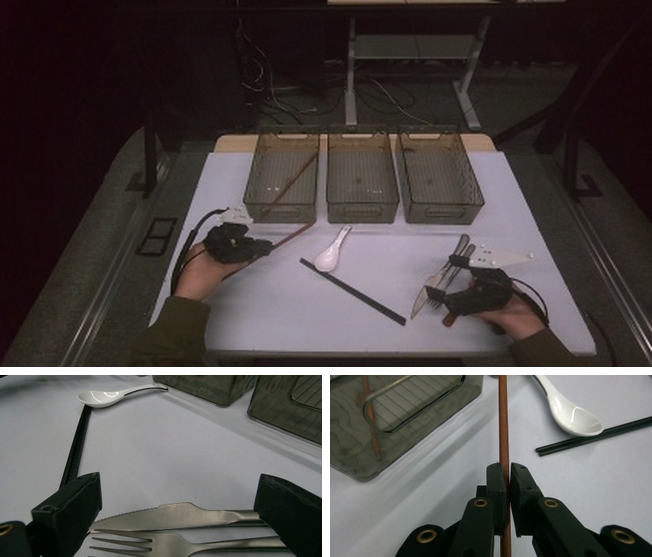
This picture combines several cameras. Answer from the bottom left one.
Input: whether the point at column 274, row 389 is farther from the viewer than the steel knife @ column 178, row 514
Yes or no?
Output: Yes.
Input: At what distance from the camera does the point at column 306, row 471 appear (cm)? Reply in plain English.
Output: The camera is separated from the point at column 306, row 471 by 13.9 centimeters.
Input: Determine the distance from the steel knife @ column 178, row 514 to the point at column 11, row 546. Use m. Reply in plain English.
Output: The real-world distance between the steel knife @ column 178, row 514 and the point at column 11, row 546 is approximately 0.100 meters.
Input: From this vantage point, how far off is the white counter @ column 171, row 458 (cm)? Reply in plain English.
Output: The z-distance from the camera to the white counter @ column 171, row 458 is 16.7 centimeters.
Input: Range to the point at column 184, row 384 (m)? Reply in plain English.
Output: The depth of the point at column 184, row 384 is 0.237 meters.
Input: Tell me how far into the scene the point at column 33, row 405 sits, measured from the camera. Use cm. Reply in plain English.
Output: Measured from the camera, the point at column 33, row 405 is 29.2 centimeters away.
